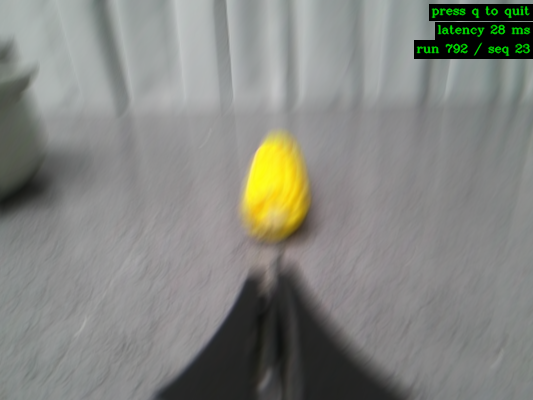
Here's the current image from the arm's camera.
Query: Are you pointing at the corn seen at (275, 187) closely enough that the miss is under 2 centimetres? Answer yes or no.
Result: no
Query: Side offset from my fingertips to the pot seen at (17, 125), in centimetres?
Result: left 23.8 centimetres
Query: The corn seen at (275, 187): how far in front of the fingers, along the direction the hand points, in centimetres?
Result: 19.1 centimetres
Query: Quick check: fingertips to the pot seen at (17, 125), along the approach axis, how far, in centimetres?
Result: 28.7 centimetres
